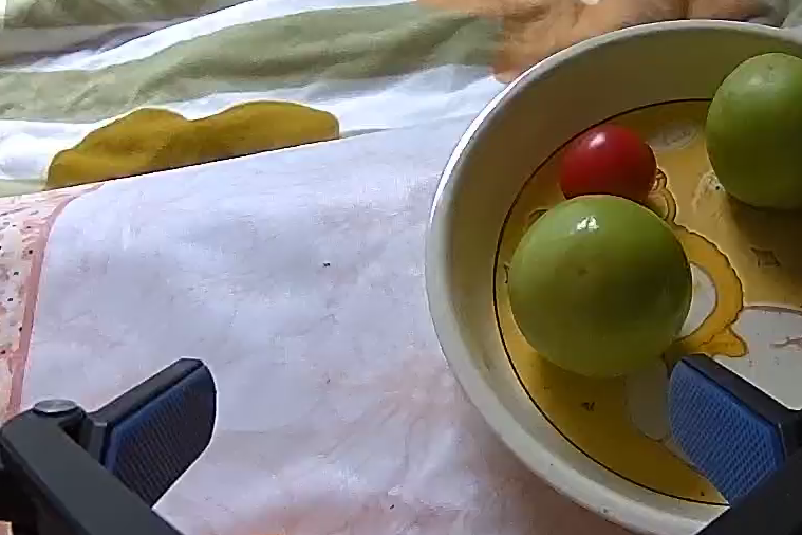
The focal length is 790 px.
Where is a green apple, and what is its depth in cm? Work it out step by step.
Location: (597, 283)
Opposite edges: (536, 221), (663, 349)
Size in the image = sqrt((663 - 536)**2 + (349 - 221)**2) = 180 px
Real size ~ 5.3 cm
Depth = focal length * real size / size in the image = 790 * 5.3 / 180 = 23.3 cm
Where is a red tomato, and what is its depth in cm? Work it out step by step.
Location: (609, 159)
Opposite edges: (561, 159), (655, 164)
Size in the image = sqrt((655 - 561)**2 + (164 - 159)**2) = 94 px
Real size ~ 3.2 cm
Depth = focal length * real size / size in the image = 790 * 3.2 / 94 = 26.9 cm
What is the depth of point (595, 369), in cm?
22.3
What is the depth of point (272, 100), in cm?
59.4
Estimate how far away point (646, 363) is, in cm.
22.3
